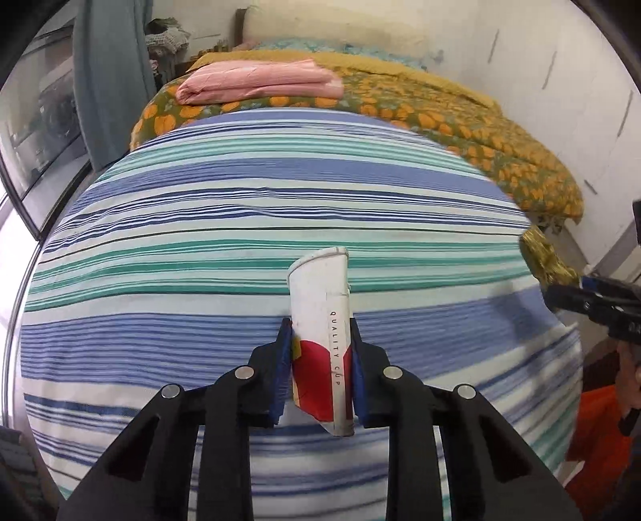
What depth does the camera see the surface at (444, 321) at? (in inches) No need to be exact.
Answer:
6 inches
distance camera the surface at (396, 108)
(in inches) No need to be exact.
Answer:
17 inches
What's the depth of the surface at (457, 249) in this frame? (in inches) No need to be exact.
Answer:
8 inches
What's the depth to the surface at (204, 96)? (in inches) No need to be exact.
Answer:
14 inches
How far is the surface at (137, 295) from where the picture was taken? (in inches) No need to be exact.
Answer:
6 inches
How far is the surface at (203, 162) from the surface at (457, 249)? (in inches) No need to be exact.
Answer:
12 inches
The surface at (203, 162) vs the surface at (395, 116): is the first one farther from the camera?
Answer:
No
